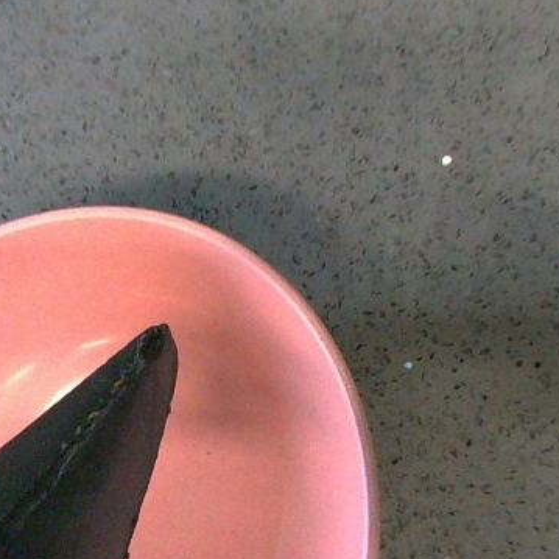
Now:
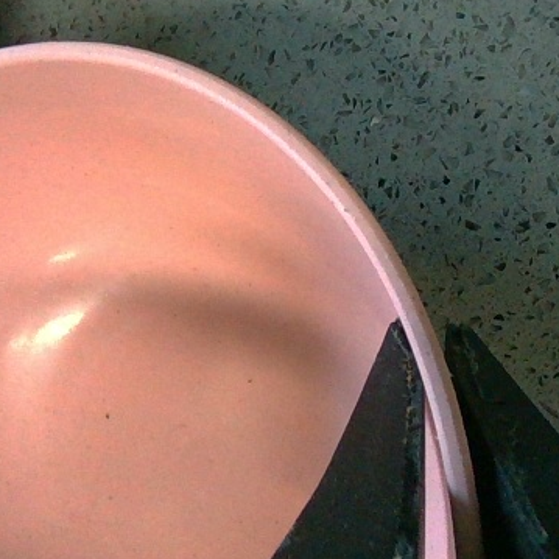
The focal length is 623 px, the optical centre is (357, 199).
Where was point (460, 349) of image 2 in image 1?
on the gripper
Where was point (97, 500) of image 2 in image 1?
out of view
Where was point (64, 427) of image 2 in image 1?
out of view
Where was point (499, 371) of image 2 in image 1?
on the gripper
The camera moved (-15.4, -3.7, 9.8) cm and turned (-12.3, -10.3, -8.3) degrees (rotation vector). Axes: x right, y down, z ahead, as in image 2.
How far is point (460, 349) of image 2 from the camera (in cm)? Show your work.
In image 1: it moves with the camera, so can't triangulate
Estimated depth ≈ 8.7 cm
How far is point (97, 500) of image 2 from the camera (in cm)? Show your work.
In image 1: out of view, so can't triangulate
Estimated depth ≈ 12.9 cm
